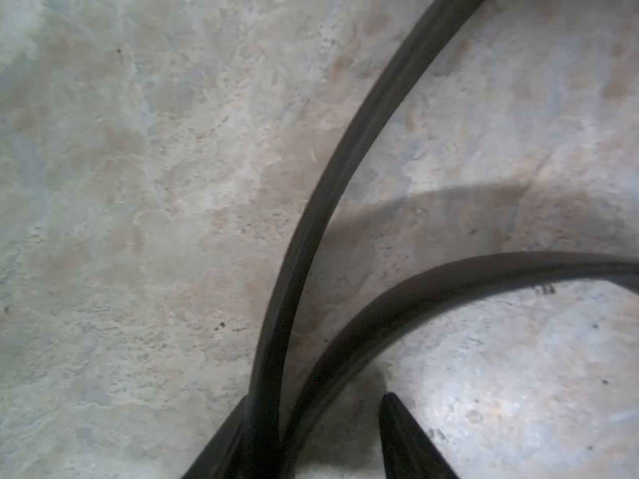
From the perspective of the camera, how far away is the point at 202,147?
95mm

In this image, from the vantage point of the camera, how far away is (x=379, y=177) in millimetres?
89

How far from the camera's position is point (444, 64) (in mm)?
85

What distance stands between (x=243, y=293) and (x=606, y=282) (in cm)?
11.7

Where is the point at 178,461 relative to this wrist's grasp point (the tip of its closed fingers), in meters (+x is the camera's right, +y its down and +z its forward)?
(-0.054, 0.024, 0.005)

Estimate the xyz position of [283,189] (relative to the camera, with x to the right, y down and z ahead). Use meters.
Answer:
(-0.012, -0.016, 0.092)

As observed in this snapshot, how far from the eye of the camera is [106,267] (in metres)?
0.100

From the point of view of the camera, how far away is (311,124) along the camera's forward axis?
3.58 inches

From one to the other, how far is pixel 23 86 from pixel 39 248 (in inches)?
2.20

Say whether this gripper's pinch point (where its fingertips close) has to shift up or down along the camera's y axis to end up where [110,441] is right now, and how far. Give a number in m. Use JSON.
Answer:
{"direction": "down", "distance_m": 0.019}

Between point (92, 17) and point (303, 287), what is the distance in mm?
116

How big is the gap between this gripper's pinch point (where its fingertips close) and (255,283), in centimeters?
4.6

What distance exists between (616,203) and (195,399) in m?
0.152

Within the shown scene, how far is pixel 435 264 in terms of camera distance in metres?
0.087

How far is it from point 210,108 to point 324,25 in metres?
0.046

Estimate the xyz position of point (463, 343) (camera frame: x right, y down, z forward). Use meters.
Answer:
(0.047, 0.032, 0.086)

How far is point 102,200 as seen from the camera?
99 mm

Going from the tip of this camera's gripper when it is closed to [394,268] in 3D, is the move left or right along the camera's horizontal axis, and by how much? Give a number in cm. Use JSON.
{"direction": "right", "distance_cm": 2.4}

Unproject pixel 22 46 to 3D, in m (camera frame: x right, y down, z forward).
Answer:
(-0.107, -0.065, 0.101)

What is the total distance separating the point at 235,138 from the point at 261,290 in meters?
0.050

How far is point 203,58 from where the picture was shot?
94 mm

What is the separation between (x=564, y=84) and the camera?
0.082m
